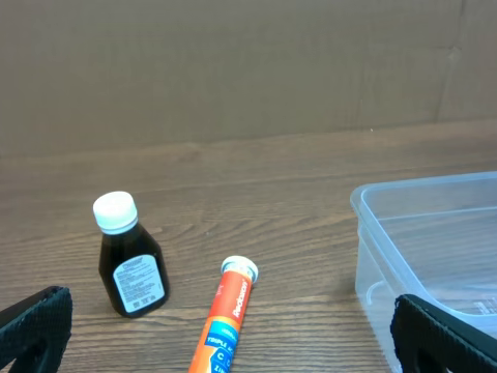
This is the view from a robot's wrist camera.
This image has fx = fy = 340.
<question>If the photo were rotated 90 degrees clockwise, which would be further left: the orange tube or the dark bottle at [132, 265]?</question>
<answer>the orange tube</answer>
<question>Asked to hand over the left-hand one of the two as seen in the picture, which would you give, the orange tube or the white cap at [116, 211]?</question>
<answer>the white cap</answer>
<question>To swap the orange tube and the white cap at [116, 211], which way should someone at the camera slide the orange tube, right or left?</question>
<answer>left</answer>
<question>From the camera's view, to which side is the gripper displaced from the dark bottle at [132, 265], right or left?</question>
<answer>right</answer>
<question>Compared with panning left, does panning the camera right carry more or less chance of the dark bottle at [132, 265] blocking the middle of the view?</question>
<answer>less</answer>
